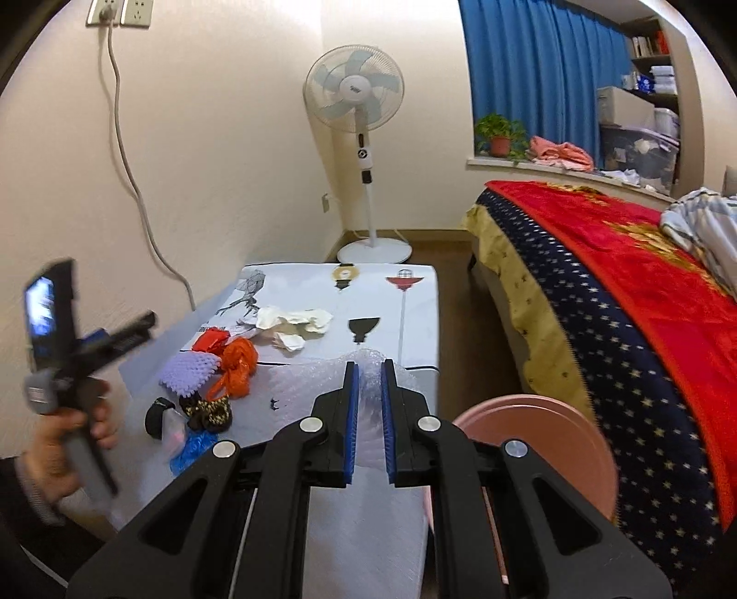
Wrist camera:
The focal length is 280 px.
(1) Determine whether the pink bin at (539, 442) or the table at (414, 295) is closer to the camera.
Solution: the pink bin
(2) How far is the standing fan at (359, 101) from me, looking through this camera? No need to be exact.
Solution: 99 cm
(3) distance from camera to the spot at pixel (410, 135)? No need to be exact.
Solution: 132 cm
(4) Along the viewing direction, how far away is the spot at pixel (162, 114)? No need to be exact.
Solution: 35 cm
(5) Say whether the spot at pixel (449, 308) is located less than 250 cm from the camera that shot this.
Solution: yep
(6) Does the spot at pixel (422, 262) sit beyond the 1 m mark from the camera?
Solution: yep
